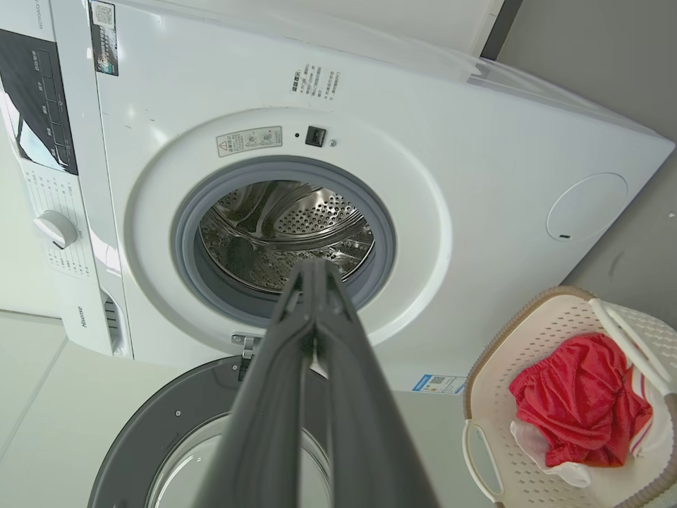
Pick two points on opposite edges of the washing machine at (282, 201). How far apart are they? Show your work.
True size ~ 84.5 cm
Edge pixels: (46, 258), (627, 119)
Apparent size = sqrt((627 - 46)**2 + (258 - 119)**2) = 597 px
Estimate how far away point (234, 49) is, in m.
0.347
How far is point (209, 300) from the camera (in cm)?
60.5
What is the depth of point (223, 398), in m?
0.595
